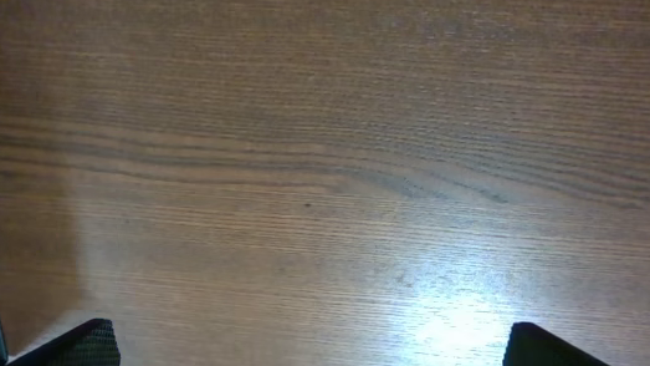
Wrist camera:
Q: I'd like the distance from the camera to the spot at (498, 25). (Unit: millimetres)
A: 210 mm
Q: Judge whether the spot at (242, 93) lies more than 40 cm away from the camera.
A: Nope
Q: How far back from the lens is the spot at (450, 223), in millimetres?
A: 242 mm
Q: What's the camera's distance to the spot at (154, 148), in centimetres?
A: 23.2 cm
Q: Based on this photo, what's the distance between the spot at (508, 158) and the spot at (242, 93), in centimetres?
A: 15.3 cm
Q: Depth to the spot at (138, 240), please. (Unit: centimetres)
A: 25.0 cm
